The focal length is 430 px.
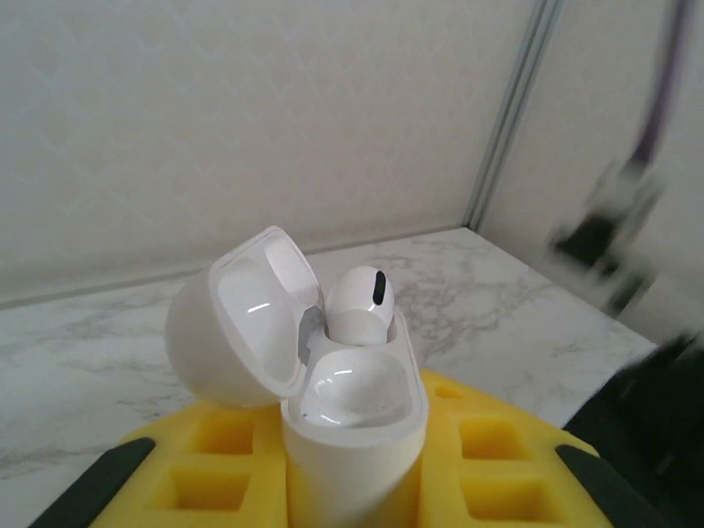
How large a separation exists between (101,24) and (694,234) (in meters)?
0.843

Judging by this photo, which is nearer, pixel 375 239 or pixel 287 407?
pixel 287 407

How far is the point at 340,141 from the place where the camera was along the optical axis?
2.200 feet

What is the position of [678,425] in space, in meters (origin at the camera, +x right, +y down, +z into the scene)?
(0.109, 0.054, 0.142)

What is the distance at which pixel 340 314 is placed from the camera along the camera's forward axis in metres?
0.085

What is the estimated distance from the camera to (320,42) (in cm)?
56.3

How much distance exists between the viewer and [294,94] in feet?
1.911

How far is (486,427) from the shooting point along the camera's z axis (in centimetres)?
7.3

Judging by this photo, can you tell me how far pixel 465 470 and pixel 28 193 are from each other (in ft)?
1.835

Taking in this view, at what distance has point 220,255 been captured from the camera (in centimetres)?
65.6

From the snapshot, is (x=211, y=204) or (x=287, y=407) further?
(x=211, y=204)

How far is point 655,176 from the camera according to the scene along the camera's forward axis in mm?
694

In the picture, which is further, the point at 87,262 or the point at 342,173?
the point at 342,173

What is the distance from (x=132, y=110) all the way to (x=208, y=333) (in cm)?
50.9

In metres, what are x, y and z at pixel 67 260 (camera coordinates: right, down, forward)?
(-0.349, -0.005, 0.530)

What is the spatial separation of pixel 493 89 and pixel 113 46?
2.124 ft

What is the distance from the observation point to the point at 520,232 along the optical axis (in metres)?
0.909

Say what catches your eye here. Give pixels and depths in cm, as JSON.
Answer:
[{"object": "seated earbud", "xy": [361, 299], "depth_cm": 8.8}, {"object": "open charging case", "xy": [352, 435], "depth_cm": 5.7}]
